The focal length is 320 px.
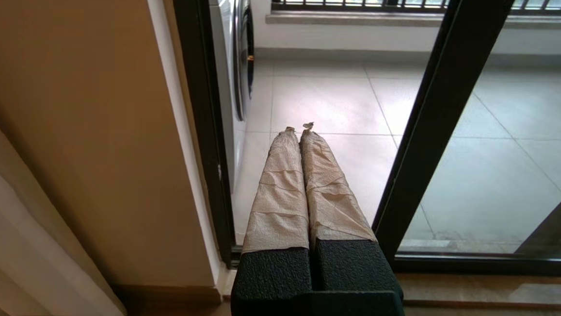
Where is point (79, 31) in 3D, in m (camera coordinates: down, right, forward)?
(-0.169, -0.269, 0.411)

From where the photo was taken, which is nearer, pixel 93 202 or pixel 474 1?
pixel 474 1

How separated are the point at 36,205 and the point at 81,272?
0.700 feet

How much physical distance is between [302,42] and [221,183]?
178.2cm

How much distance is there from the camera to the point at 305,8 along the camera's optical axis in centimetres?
222.9

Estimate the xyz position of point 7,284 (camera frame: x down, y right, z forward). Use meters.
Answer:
(0.231, -0.499, 0.557)

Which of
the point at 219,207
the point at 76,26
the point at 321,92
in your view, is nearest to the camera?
the point at 76,26

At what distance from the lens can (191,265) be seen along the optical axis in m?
0.81

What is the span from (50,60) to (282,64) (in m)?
1.94

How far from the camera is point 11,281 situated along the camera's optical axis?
1.840 feet

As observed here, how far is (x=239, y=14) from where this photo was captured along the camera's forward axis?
101.1cm

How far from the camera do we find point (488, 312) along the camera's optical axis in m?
0.94

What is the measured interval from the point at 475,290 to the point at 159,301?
95.4 cm

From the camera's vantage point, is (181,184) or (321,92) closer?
(181,184)

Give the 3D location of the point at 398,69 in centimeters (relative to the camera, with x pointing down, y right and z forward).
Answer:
(-62.4, 82.2, 224.2)

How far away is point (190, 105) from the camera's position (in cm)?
58.3

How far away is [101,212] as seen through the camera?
26.71 inches

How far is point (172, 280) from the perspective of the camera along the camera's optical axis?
877mm

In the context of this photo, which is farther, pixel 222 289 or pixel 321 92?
pixel 321 92

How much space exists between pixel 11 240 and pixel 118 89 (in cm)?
34.2

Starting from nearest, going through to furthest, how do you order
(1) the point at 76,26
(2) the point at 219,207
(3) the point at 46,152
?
(1) the point at 76,26
(3) the point at 46,152
(2) the point at 219,207

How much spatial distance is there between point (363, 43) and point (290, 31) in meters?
0.53

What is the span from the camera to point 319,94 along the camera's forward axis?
1.96 metres
